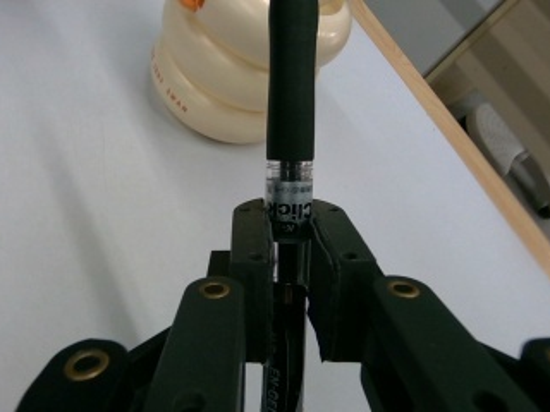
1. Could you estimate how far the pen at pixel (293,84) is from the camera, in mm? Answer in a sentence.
The range from the camera to the pen at pixel (293,84) is 84 mm.
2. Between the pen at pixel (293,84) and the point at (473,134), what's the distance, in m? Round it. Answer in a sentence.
The distance separating the pen at pixel (293,84) and the point at (473,134) is roughly 1.95 m.
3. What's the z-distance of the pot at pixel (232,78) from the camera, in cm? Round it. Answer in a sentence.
Along the camera's viewing axis, the pot at pixel (232,78) is 20 cm out.
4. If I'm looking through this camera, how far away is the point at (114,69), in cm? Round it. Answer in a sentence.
Relative to the camera, the point at (114,69) sits at a depth of 24 cm.
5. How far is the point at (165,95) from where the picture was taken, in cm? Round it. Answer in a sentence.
The distance from the camera to the point at (165,95) is 22 cm.
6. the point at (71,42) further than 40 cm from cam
No.
